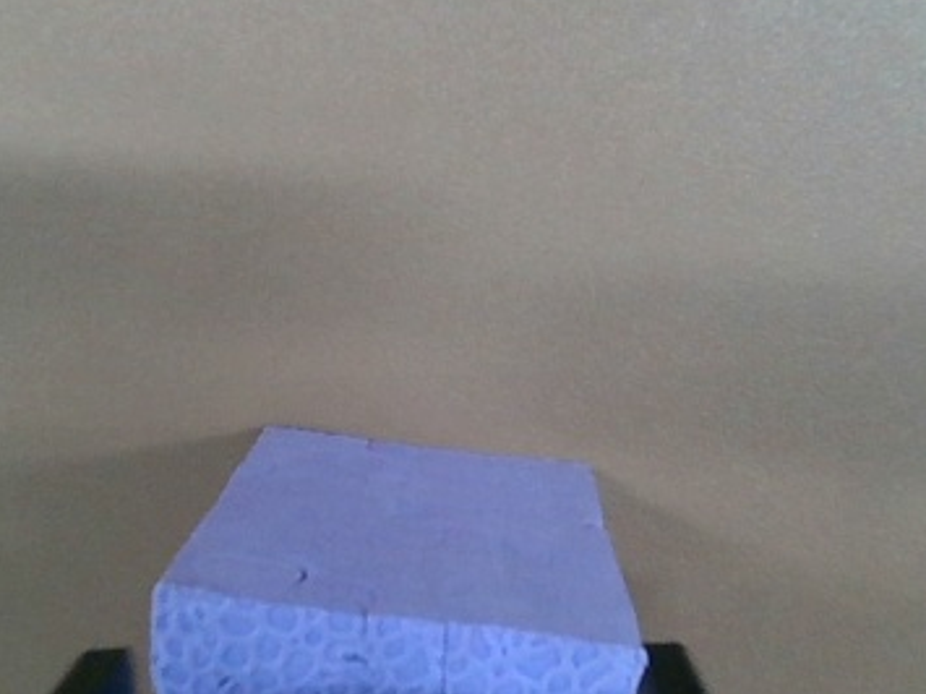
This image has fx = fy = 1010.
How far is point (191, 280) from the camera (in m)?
0.177
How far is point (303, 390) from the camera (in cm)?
18.0
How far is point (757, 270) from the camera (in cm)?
17.3
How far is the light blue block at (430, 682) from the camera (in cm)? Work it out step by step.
Actual size ≈ 6.1 cm
Edge pixels: (154, 676), (634, 687)
Size in pixels = √((634 - 154)² + (687 - 676)²) = 480 px
Depth = focal length × actual size / size in pixels = 1010 × 6.1 / 480 = 12.8 cm
